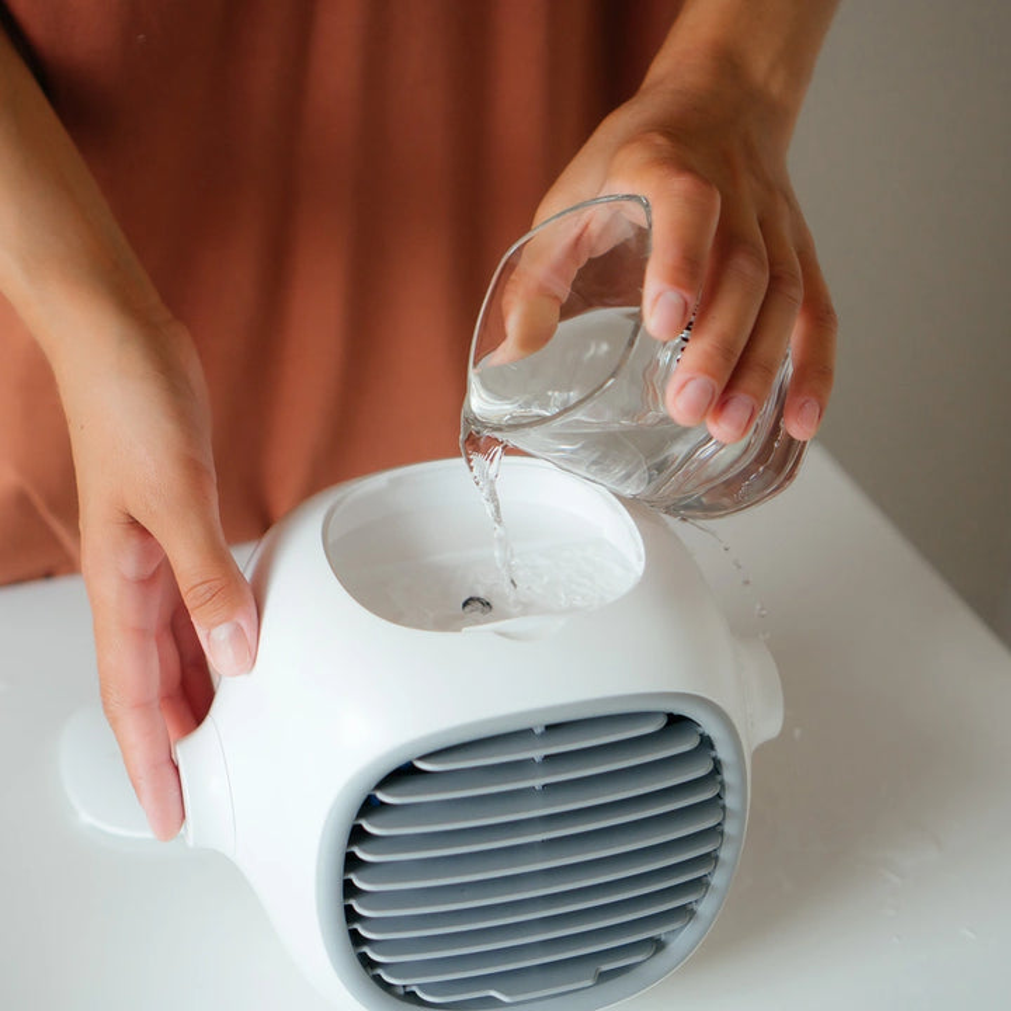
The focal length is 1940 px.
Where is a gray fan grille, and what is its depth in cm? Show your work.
Position in the image: (532, 858)
Edges: (350, 931), (721, 785)
Size in pixels = √((721 - 350)² + (931 - 785)²) = 399 px
Real size ≈ 11.1 cm
Distance = focal length · real size / size in pixels = 1940 · 11.1 / 399 = 54.0 cm
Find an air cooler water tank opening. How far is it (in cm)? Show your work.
Position in the image: (455, 548)
Edges: (326, 548), (641, 545)
Size in pixels = √((641 - 326)² + (548 - 545)²) = 315 px
Real size ≈ 9.9 cm
Distance = focal length · real size / size in pixels = 1940 · 9.9 / 315 = 61.0 cm
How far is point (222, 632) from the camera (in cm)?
55.3
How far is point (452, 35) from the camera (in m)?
0.713
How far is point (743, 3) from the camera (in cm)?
67.1
